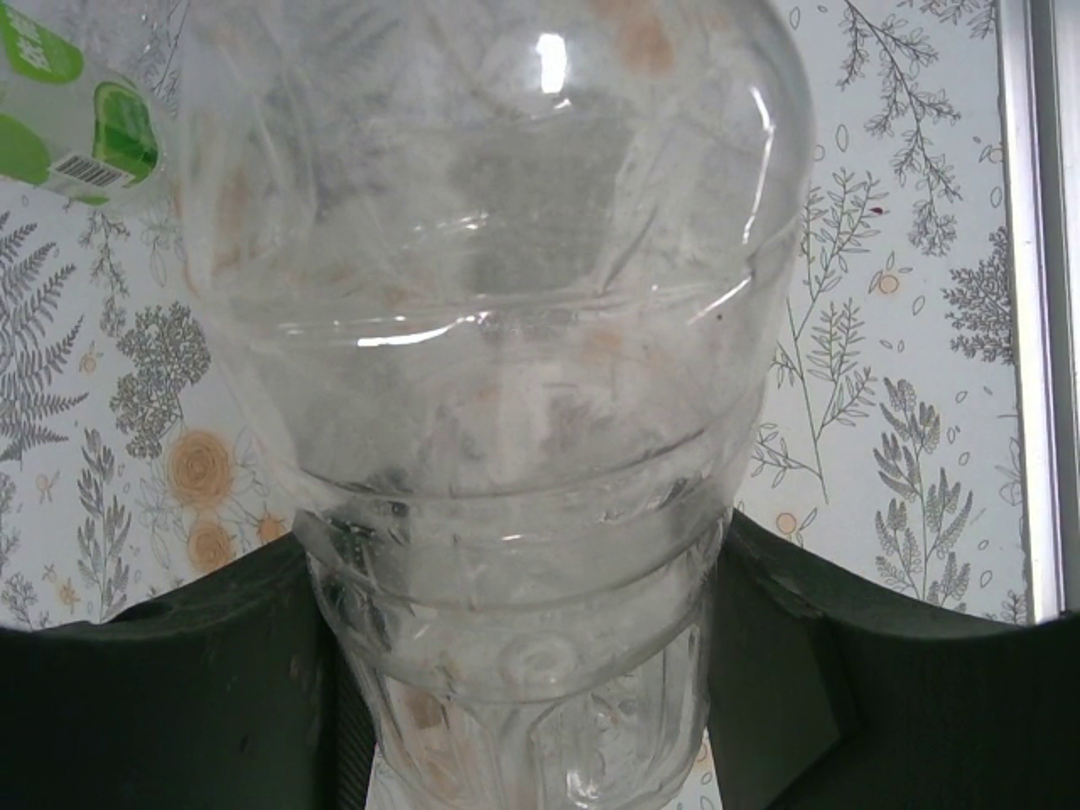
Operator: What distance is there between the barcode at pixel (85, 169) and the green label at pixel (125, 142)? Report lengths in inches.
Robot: approx. 0.9 in
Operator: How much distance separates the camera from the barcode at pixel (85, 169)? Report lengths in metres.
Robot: approx. 0.301 m
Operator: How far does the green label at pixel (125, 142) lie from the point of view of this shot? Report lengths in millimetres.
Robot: approx. 306 mm
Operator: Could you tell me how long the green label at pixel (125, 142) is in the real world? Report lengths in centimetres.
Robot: approx. 4.1 cm
